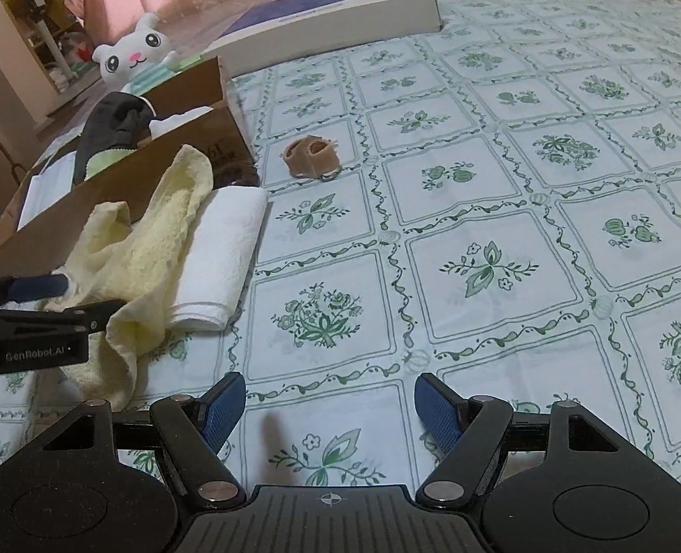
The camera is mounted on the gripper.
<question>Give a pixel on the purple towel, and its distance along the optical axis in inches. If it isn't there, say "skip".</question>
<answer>skip</answer>
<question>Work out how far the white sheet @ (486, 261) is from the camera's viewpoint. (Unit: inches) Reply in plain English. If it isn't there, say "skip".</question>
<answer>Measured from the camera, the white sheet @ (486, 261) is 8.0 in away.</answer>
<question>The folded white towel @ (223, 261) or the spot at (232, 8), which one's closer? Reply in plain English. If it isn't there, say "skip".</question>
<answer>Of the two, the spot at (232, 8) and the folded white towel @ (223, 261), the one nearest the camera is the folded white towel @ (223, 261).</answer>
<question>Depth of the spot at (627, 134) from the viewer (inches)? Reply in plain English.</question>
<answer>The spot at (627, 134) lies at roughly 9.2 in from the camera.</answer>
